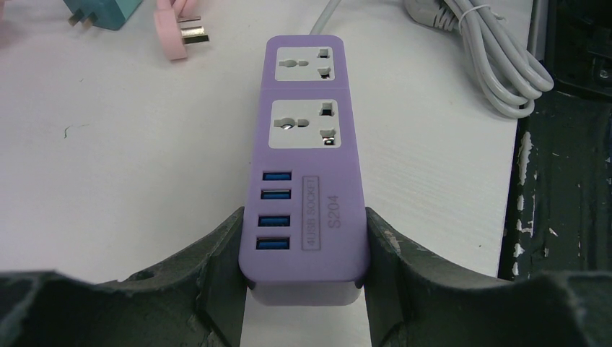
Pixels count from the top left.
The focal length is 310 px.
Of pixel (184, 232) and pixel (407, 37), the more remote from the camera is pixel (407, 37).
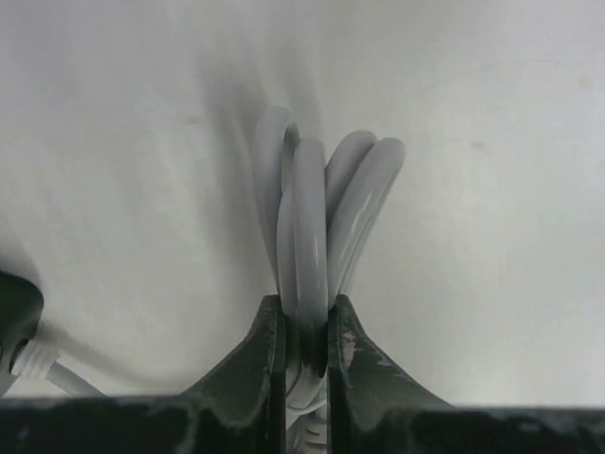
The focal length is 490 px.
Of pixel (6, 300) and pixel (516, 286), the more remote from the camera is pixel (516, 286).
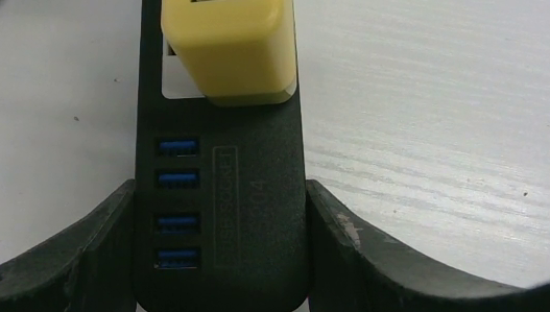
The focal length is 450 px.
Of pixel (161, 167) and pixel (426, 40), the more remote from the camera is pixel (426, 40).
